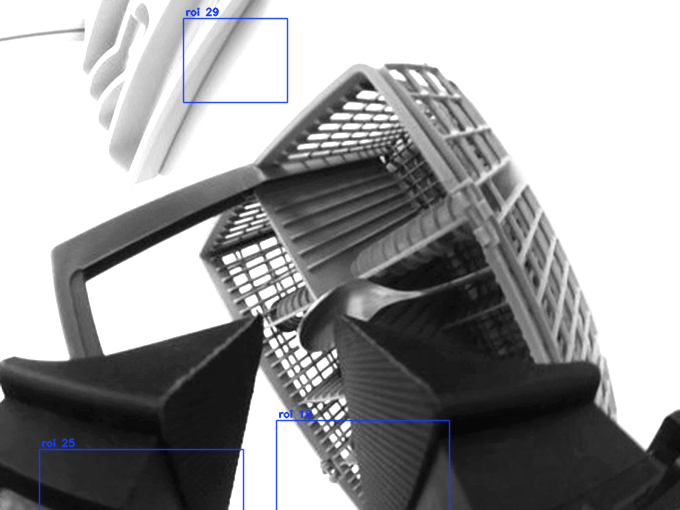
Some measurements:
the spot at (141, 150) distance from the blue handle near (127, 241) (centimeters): 31.3
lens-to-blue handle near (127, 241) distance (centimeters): 9.1
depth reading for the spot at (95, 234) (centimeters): 8.5
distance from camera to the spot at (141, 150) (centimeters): 33.6
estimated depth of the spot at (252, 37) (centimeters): 26.0
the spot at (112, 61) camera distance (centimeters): 38.3
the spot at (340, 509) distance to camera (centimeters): 45.0
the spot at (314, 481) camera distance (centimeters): 46.2
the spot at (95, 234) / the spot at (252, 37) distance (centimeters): 25.6
